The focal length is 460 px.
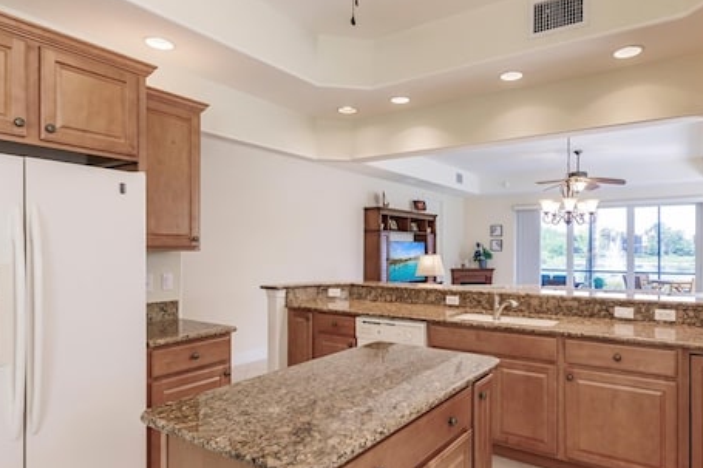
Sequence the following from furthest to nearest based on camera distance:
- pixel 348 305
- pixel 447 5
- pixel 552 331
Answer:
1. pixel 348 305
2. pixel 447 5
3. pixel 552 331

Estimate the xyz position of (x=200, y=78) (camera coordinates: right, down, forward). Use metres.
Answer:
(-1.16, -1.21, 3.75)

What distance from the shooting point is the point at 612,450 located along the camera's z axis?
2453mm

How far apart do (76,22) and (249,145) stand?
1674 millimetres

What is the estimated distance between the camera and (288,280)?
5.80 m

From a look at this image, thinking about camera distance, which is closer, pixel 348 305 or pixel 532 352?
pixel 532 352

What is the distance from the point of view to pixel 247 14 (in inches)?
126

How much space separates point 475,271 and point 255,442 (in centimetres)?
821

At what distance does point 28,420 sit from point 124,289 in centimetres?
63

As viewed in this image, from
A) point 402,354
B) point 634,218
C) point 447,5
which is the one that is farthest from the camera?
point 634,218

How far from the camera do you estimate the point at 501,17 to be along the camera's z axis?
3.07 m

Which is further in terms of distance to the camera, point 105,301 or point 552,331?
point 552,331

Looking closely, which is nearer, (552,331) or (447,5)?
(552,331)

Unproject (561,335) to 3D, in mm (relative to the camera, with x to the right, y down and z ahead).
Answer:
(1244, 603, 2620)

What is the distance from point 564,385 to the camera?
8.52ft

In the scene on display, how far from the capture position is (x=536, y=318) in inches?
123

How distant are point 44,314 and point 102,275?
0.91 feet

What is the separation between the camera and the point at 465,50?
3236 millimetres

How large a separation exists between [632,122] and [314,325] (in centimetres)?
279

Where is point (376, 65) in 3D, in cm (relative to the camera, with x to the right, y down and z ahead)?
(21, -134, 372)

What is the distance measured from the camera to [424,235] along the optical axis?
8213 mm

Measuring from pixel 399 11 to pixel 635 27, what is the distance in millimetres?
1510

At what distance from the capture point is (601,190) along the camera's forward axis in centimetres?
823
